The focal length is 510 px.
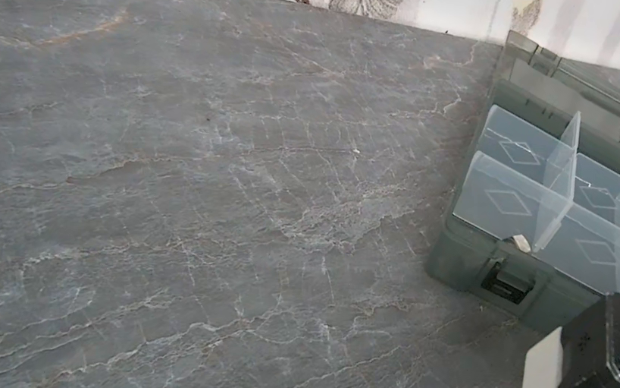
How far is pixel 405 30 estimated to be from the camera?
0.529m

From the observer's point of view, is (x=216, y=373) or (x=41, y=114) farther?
(x=41, y=114)

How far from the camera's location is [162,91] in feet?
1.240

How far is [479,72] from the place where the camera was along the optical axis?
0.513 meters

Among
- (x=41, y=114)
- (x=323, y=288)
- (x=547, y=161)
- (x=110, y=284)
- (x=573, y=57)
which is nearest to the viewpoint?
(x=110, y=284)

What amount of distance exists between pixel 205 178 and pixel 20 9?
0.573 feet

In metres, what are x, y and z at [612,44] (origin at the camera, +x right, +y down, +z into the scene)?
(0.418, -0.198, 0.645)

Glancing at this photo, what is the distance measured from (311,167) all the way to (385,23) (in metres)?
0.234

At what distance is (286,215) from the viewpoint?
326mm

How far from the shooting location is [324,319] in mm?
281

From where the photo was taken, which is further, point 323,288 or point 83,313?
point 323,288

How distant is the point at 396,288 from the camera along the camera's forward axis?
0.304 metres

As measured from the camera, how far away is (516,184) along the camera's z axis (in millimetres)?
311

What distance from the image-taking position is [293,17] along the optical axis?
1.596 feet

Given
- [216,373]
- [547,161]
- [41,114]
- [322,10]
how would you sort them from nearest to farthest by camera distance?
[216,373] < [41,114] < [547,161] < [322,10]

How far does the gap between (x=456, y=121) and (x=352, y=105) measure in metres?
0.098

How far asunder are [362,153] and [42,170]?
0.190 meters

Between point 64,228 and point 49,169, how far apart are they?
3.9 cm

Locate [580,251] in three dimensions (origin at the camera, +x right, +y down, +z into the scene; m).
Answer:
(0.185, 0.036, 0.316)

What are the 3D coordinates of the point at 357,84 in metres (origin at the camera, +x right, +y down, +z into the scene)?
(0.044, -0.086, 0.442)

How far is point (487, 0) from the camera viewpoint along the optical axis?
578 mm

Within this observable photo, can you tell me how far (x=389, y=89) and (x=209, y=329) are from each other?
0.871ft

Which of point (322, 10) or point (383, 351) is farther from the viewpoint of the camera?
point (322, 10)
